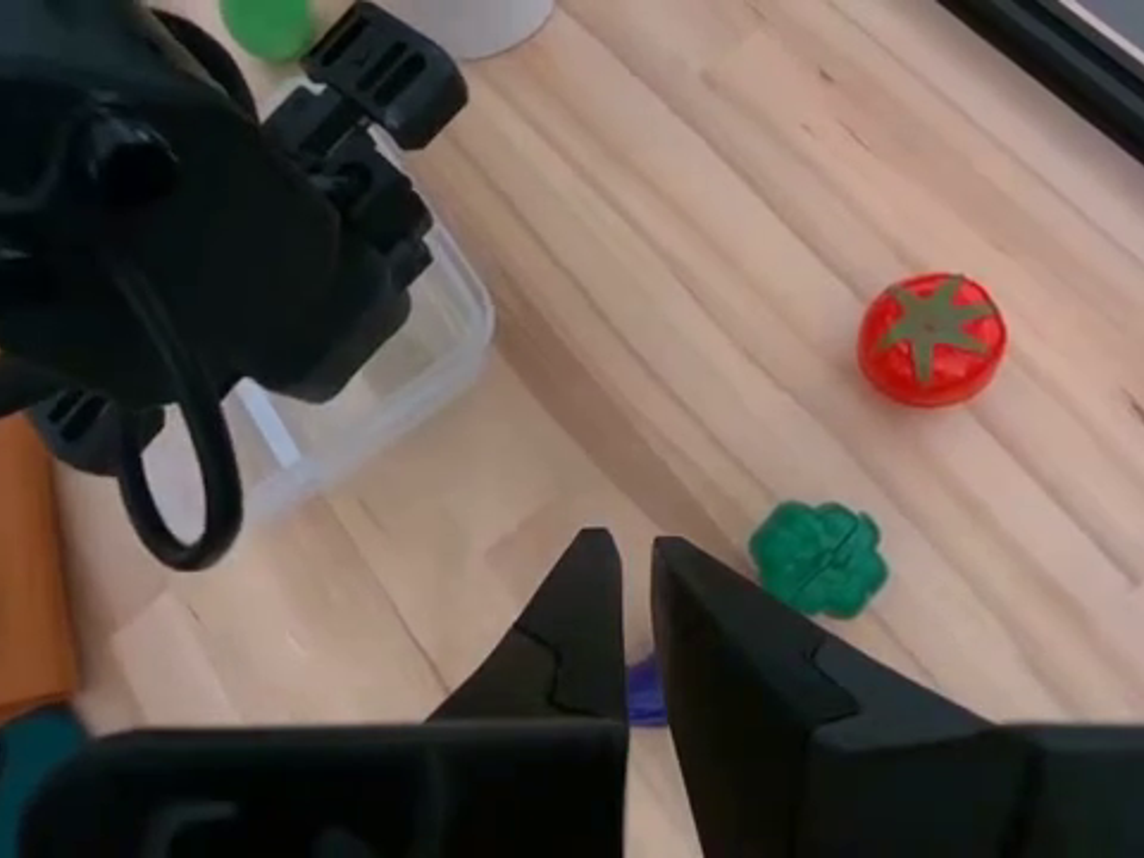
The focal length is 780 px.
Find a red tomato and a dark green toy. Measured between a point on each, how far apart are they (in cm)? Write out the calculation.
Red tomato: pixel (930, 330), depth ~ 29.8 cm
Dark green toy: pixel (816, 544), depth ~ 28.4 cm
Difference in the image plane ~ 9.5 cm
Depth difference = 29.8 - 28.4 = 1.4 cm
Straight-line distance = sqrt(difference in the image plane**2 + depth difference**2) = sqrt(9.5**2 + 1.4**2) = 9.6 cm
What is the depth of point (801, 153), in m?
0.373
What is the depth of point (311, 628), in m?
0.365
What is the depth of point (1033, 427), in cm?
32.4
